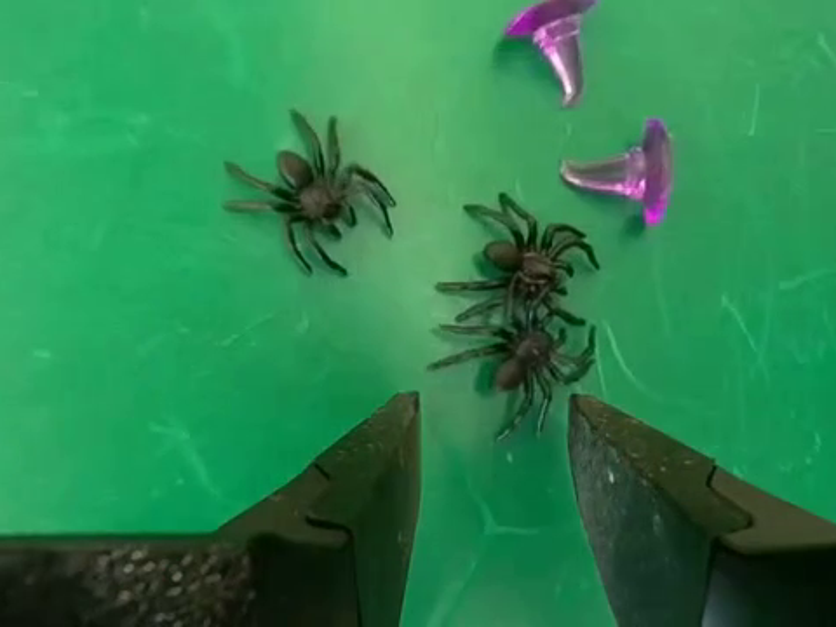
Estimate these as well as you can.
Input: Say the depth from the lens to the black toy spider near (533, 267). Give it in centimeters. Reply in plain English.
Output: From the viewpoint of this photo, the black toy spider near (533, 267) is 12.2cm away.
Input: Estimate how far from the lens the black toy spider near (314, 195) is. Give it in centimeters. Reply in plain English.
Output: From the viewpoint of this photo, the black toy spider near (314, 195) is 11.5cm away.
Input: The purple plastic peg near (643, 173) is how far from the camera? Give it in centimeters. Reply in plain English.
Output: The scene depth at the purple plastic peg near (643, 173) is 12.9cm.
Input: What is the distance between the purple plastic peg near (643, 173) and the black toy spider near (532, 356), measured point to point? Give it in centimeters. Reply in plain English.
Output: A string stretched from the purple plastic peg near (643, 173) to the black toy spider near (532, 356) would measure 5.0cm.
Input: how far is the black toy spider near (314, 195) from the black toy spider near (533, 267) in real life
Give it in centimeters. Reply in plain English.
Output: Going straight from the black toy spider near (533, 267) to the black toy spider near (314, 195) covers 4.8cm.
